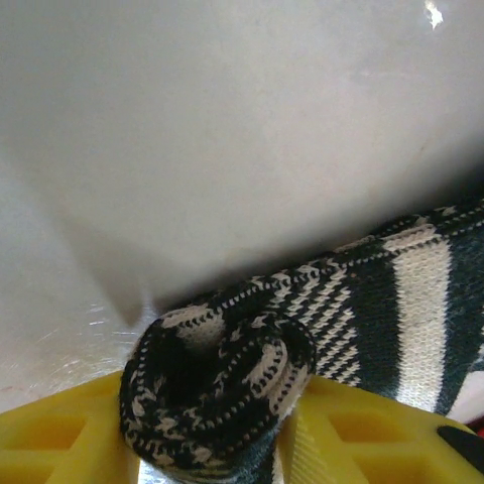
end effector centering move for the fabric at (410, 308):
4 centimeters to the right and 2 centimeters up.
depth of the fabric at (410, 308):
9 centimeters.
